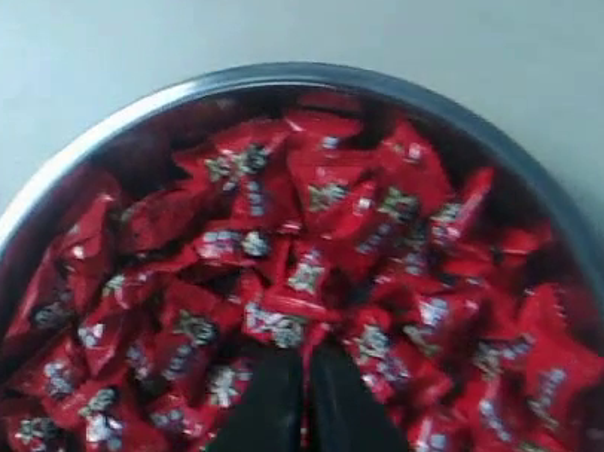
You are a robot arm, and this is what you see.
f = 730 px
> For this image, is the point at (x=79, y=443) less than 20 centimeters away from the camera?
no
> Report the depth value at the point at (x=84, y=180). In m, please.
~0.266 meters
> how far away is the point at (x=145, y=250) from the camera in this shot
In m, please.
~0.263 meters
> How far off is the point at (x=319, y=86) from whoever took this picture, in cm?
~24.8 centimeters
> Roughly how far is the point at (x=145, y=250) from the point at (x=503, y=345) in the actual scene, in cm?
~12.9 centimeters
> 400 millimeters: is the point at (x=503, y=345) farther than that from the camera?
no
